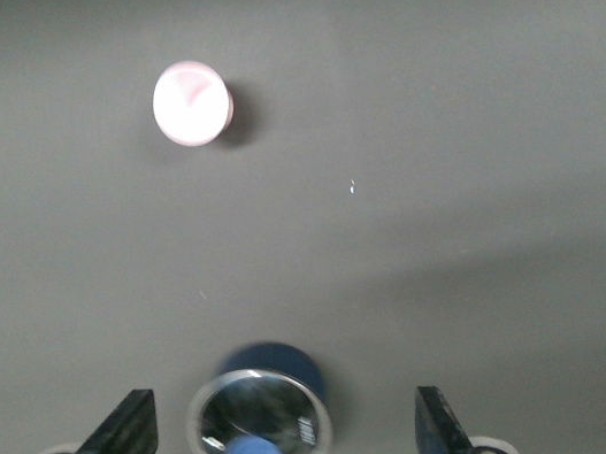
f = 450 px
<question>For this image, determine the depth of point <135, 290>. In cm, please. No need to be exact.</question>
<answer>~59 cm</answer>
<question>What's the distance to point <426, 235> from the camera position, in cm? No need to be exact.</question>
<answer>~56 cm</answer>
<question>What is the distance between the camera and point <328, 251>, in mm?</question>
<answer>~568 mm</answer>
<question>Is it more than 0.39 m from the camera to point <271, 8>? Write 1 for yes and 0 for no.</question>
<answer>1</answer>
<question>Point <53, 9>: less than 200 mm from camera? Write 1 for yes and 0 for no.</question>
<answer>0</answer>
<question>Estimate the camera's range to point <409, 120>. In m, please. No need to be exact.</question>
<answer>~0.53 m</answer>
